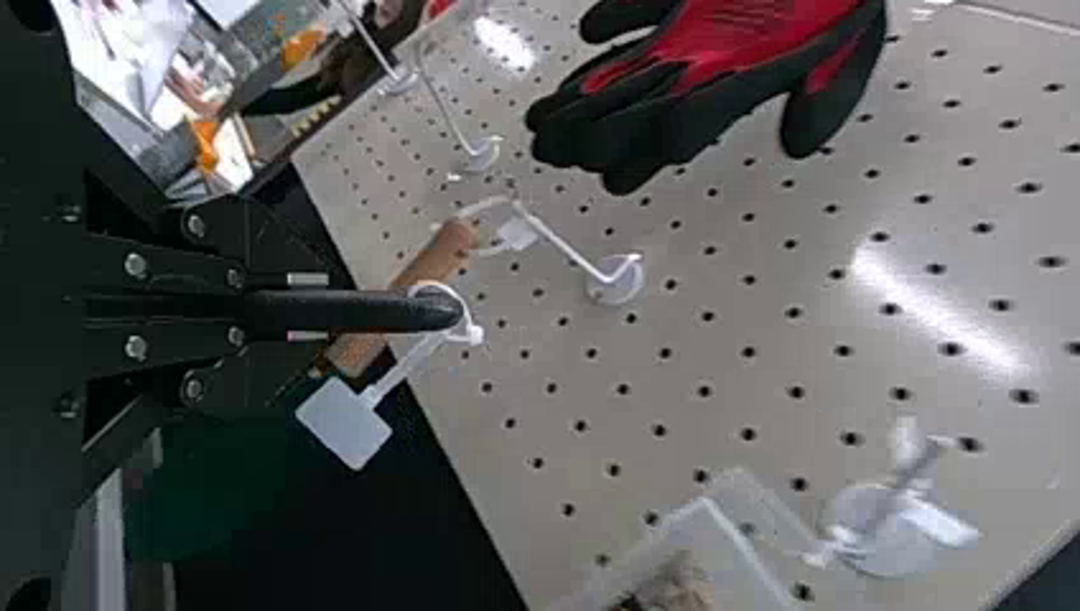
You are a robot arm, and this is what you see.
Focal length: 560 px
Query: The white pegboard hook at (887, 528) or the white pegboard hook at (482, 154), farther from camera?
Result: the white pegboard hook at (482, 154)
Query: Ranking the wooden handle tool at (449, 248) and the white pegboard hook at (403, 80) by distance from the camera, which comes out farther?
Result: the white pegboard hook
